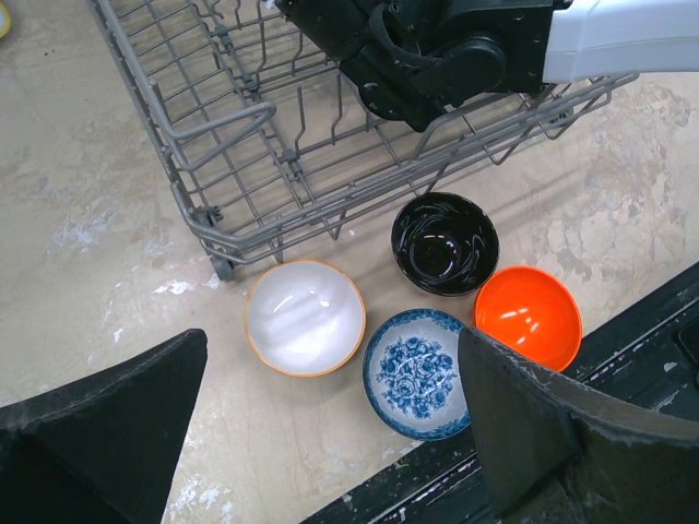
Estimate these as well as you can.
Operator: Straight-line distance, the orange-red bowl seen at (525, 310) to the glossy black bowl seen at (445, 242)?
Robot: 0.112 metres.
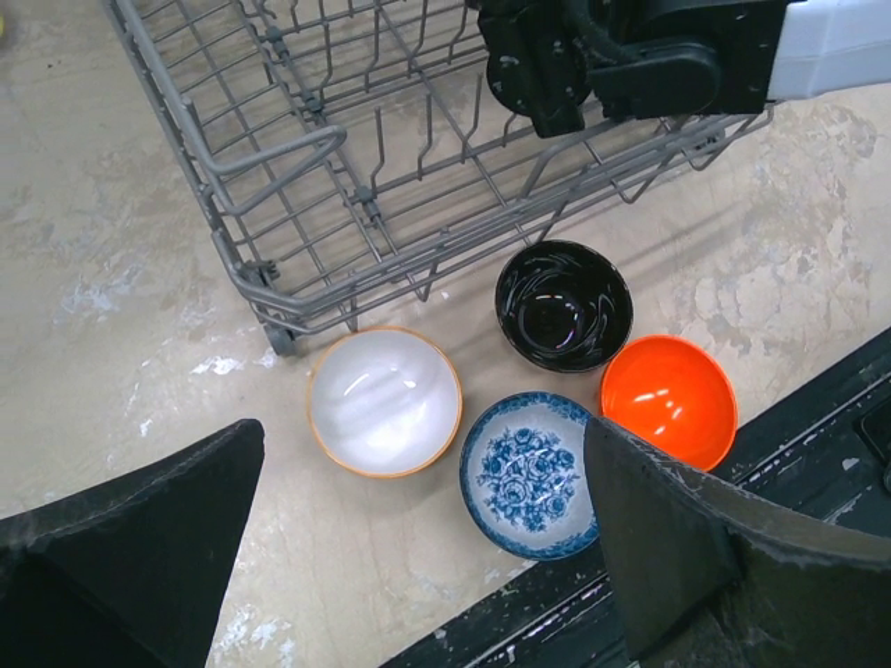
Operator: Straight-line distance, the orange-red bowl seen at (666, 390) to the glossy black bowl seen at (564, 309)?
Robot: 0.108 metres.
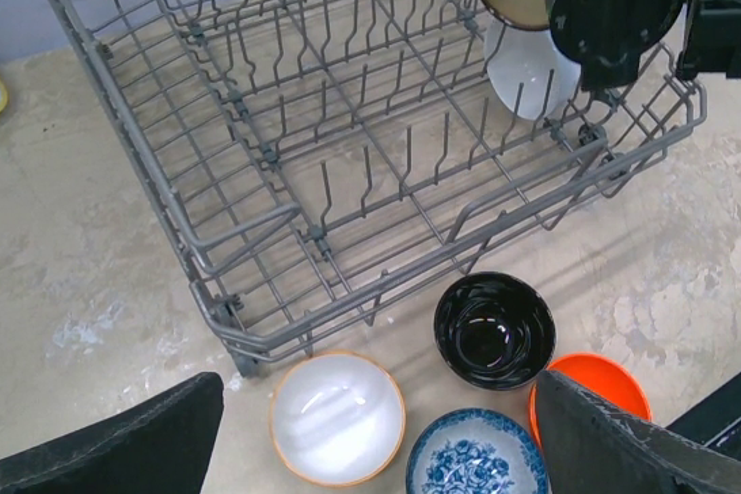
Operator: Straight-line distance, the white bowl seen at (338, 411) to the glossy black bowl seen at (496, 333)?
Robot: 0.171 metres.
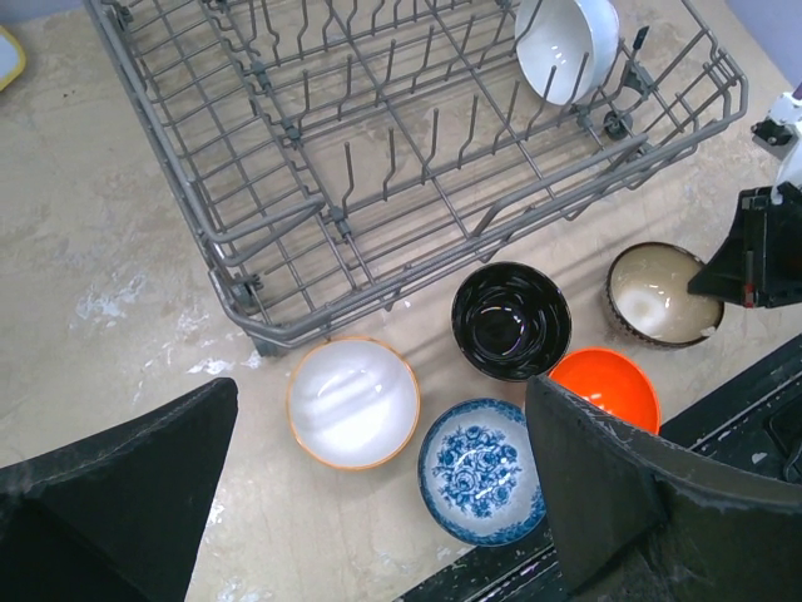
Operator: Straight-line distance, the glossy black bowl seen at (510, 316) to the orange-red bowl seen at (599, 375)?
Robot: 0.101 metres.
